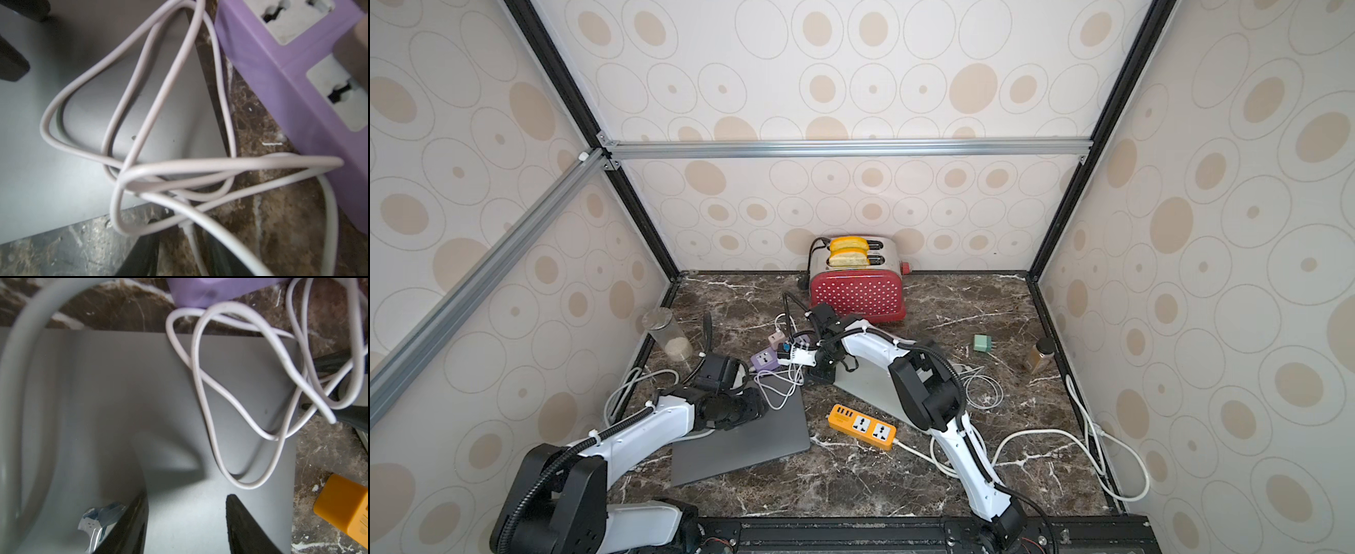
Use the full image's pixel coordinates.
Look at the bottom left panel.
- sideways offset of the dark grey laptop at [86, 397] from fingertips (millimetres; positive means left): 52
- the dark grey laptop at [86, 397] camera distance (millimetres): 82
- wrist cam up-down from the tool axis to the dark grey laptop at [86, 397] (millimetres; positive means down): -59
